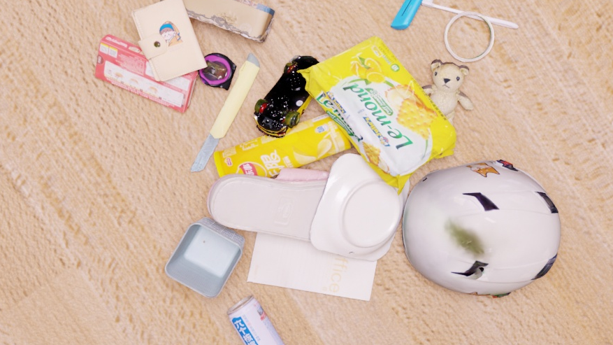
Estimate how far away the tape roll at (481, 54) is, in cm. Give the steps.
Endpoints: (443, 37), (495, 37)
True size ≈ 8.8 cm
Size in the image = 495 − 443 = 52 px
Focal length ≈ 640 px
Depth = focal length × true size / size in the image = 640 × 8.8 / 52 = 108.3 cm
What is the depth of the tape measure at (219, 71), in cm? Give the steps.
Endpoints: (198, 71), (231, 82)
True size ≈ 5.6 cm
Size in the image = √((231 − 198)² + (82 − 71)²) = 35 px
Depth = focal length × true size / size in the image = 640 × 5.6 / 35 = 102.4 cm
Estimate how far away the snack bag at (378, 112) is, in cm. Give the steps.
Endpoints: (335, 55), (425, 164)
True size ≈ 22.3 cm
Size in the image = √((425 − 335)² + (164 − 55)²) = 141 px
Depth = focal length × true size / size in the image = 640 × 22.3 / 141 = 101.2 cm
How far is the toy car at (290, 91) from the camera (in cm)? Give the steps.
Endpoints: (317, 60), (261, 131)
True size ≈ 14.7 cm
Size in the image = √((317 − 261)² + (131 − 60)²) = 90 px
Depth = focal length × true size / size in the image = 640 × 14.7 / 90 = 104.5 cm
